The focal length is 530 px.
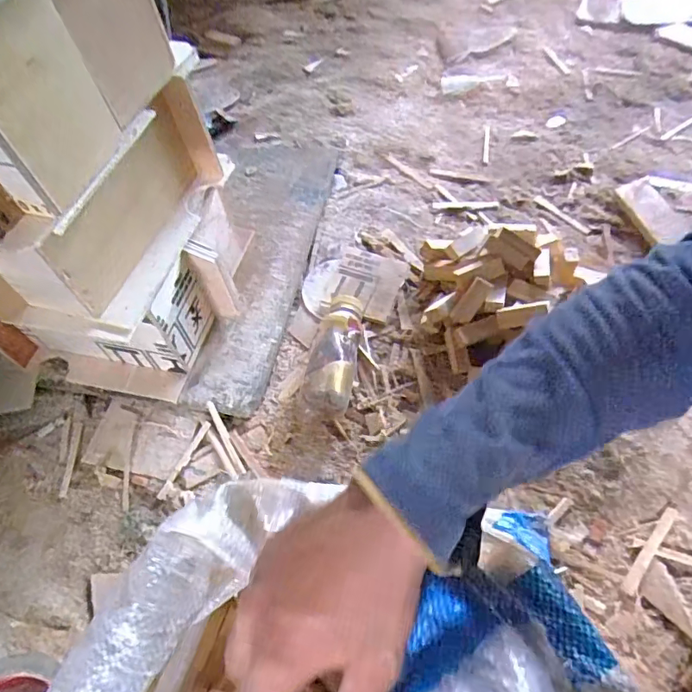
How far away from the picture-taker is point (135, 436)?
0.583 metres

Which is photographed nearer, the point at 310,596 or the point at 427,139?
the point at 310,596

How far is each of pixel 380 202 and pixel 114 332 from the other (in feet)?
1.390

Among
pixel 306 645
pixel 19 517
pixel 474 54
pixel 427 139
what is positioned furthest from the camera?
pixel 474 54

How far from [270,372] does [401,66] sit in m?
0.713

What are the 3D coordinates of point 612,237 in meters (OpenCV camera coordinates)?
(0.340, -0.138, 0.683)

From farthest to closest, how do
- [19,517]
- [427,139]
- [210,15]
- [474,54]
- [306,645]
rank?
1. [210,15]
2. [474,54]
3. [427,139]
4. [19,517]
5. [306,645]

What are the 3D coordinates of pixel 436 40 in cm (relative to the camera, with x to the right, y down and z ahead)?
(17.4, -59.3, 103.4)

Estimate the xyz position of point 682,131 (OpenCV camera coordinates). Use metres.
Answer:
(0.501, -0.319, 0.801)

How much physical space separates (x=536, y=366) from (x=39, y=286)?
44.9 cm

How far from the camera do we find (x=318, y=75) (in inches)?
38.70

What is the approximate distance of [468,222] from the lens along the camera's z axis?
0.745 m

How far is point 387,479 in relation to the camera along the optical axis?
0.811 feet

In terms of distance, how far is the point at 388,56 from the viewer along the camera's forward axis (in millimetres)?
1022

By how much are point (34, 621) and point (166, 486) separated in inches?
6.48

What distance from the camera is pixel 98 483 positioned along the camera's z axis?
0.560m

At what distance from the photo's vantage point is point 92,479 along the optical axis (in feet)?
1.852

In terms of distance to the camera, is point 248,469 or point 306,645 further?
point 248,469

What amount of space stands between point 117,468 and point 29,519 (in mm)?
102

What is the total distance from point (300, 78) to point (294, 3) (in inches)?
12.51

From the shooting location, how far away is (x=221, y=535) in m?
0.300

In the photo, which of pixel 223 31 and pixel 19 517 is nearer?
pixel 19 517

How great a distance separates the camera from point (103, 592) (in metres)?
0.496
